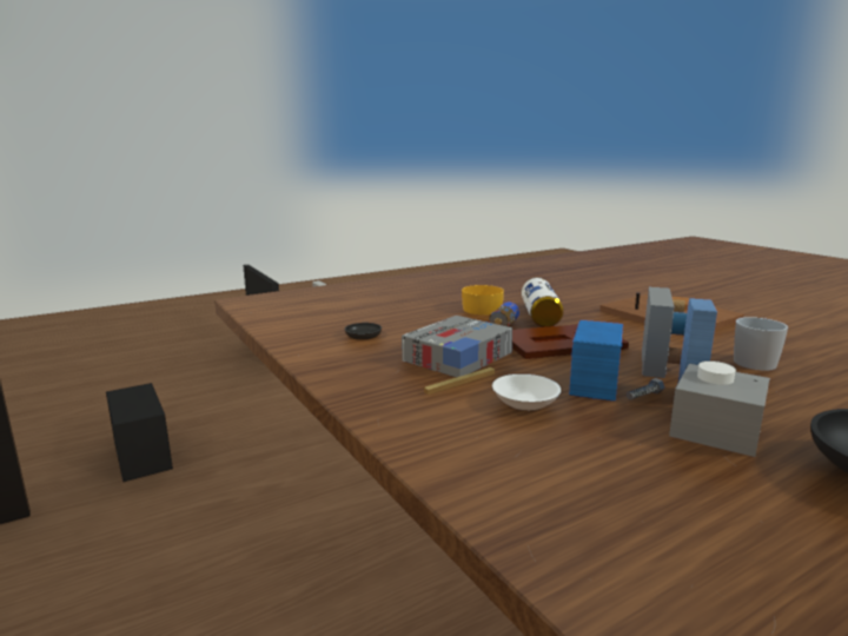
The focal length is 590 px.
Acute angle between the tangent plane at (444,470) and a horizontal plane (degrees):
0
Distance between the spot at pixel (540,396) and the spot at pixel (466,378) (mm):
96
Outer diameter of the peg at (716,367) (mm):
34
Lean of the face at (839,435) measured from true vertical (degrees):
50
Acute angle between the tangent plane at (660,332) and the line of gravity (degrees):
0
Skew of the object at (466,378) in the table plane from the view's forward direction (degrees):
53
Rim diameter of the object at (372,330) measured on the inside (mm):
55
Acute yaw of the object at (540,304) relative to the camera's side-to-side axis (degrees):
87
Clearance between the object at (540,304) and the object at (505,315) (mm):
15
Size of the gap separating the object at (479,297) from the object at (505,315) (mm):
32
